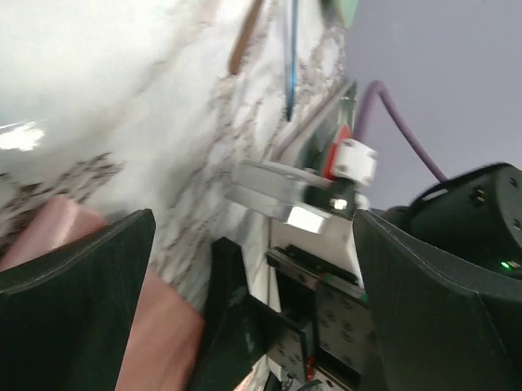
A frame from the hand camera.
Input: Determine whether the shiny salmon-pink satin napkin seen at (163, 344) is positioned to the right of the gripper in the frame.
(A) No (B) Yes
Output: A
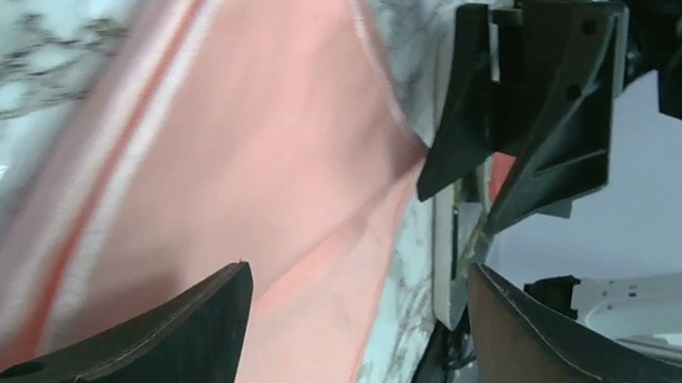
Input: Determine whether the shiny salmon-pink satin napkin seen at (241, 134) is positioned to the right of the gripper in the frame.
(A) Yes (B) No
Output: B
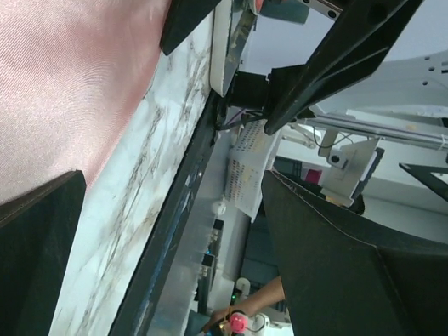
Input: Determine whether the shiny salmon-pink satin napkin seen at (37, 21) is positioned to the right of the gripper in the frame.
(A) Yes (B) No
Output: B
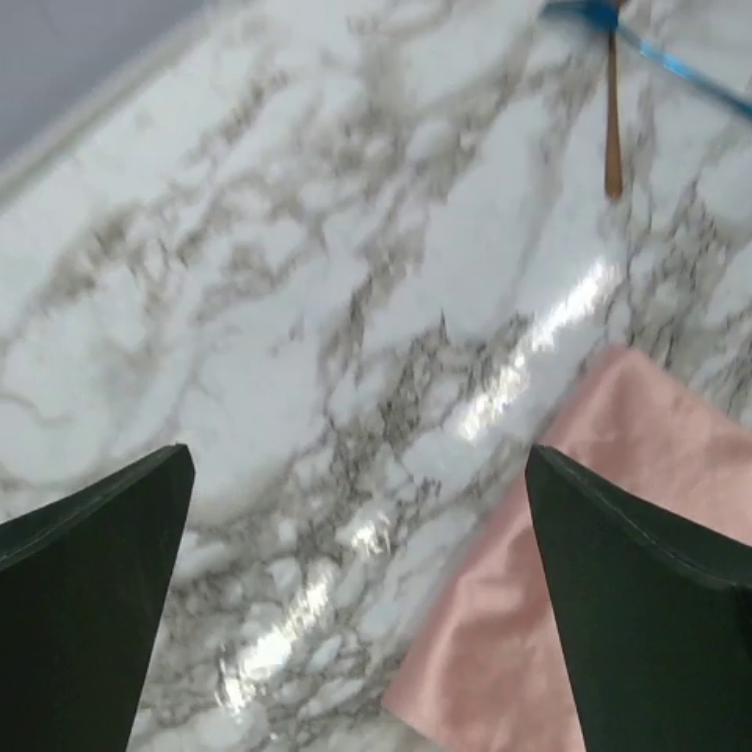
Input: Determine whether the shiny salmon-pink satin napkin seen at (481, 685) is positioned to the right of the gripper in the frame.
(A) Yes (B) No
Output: A
